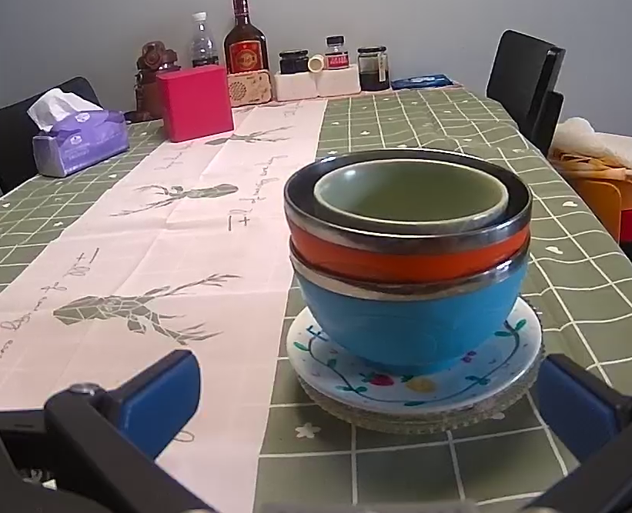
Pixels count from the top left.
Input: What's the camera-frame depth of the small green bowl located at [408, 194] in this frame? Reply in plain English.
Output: The depth is 31.6 centimetres.
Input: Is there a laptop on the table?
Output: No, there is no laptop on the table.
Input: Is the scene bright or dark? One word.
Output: Bright
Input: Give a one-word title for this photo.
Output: Tableware
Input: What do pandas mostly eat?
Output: Mostly bamboo
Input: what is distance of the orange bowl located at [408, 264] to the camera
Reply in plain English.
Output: 25.1 centimetres from the camera.
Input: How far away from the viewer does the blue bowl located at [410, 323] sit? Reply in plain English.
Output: Looks like 26.5 centimetres.
